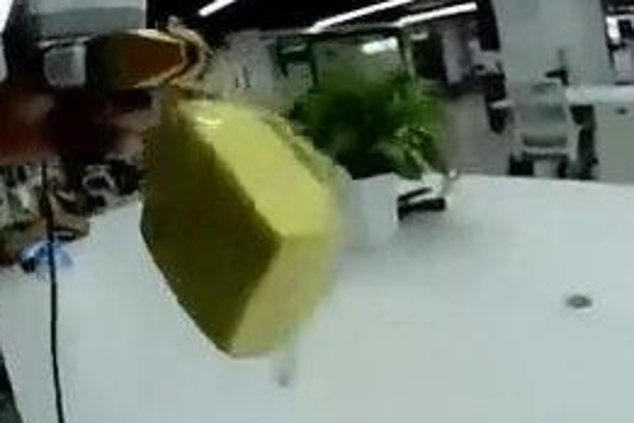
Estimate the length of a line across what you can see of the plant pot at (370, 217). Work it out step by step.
True size ≈ 12.0 cm
Edges: (370, 178), (370, 246)
Size in the image = 246 - 178 = 68 px
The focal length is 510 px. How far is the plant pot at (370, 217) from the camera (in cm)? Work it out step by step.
Distance from the camera = focal length * true size / size in the image = 510 * 12.0 / 68 = 90.0 cm
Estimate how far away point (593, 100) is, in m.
2.52
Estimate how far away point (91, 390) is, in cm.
60.0
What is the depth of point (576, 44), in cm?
415.3
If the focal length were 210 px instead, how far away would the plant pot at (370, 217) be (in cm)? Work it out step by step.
Distance from the camera = focal length * true size / size in the image = 210 * 12.0 / 68 = 37.1 cm
